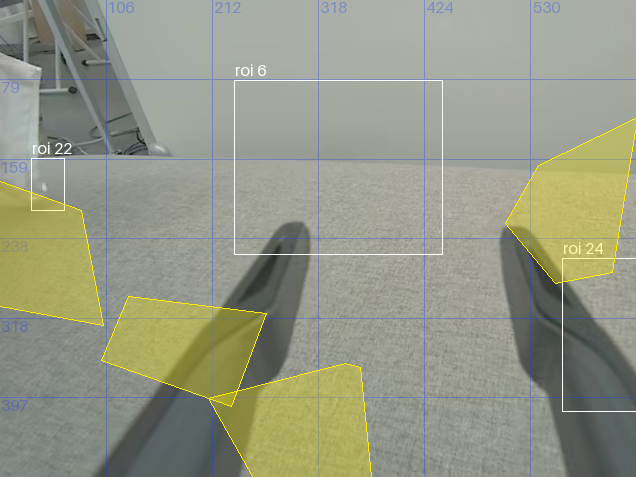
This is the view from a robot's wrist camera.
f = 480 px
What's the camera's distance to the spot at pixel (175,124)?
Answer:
32.4 in
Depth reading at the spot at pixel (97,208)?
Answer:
16.6 in
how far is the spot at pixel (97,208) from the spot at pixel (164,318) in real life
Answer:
7.1 in
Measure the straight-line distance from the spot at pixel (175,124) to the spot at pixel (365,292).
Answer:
25.7 in
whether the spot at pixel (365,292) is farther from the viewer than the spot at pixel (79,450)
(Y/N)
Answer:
Y
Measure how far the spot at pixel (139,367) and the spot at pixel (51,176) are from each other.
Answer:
13.4 in
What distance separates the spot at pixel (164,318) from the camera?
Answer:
11.2 in
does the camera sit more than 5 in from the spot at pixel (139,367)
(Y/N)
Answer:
Y
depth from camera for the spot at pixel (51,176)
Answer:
20.4 in
